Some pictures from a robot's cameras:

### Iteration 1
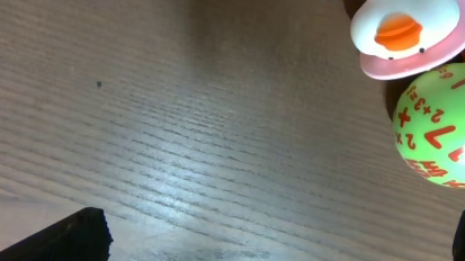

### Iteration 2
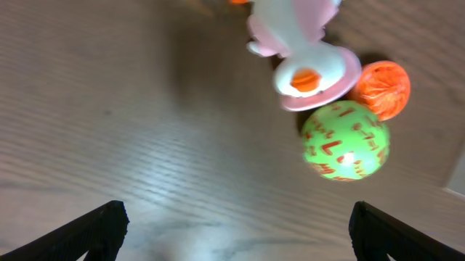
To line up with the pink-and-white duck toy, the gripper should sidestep right.
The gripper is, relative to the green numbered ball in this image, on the left.
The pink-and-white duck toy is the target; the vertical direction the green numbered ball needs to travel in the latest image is up.
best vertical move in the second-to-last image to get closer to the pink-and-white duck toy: up
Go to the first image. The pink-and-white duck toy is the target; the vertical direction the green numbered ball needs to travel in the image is up.
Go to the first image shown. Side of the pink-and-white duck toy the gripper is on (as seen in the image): left
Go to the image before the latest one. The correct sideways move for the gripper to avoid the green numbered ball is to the left.
